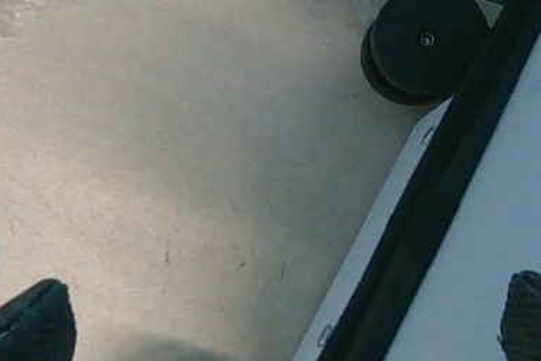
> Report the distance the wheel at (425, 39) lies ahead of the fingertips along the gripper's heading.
It's 20.9 centimeters.
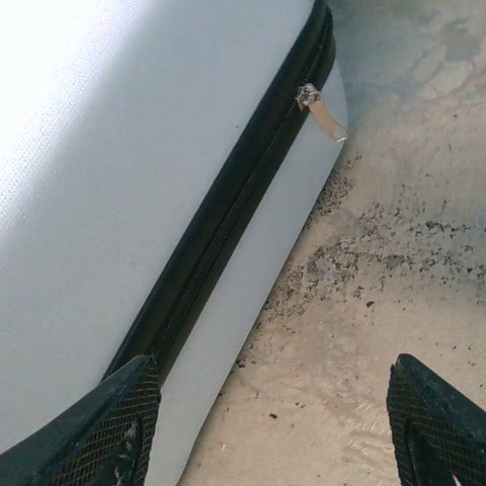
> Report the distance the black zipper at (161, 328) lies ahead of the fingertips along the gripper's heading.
It's 7.2 centimeters.
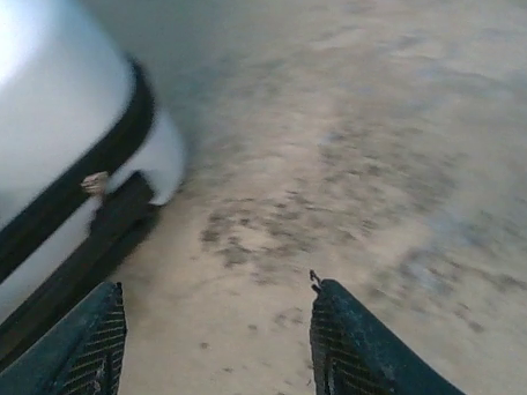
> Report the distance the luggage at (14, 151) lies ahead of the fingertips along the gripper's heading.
It's 14.7 centimeters.
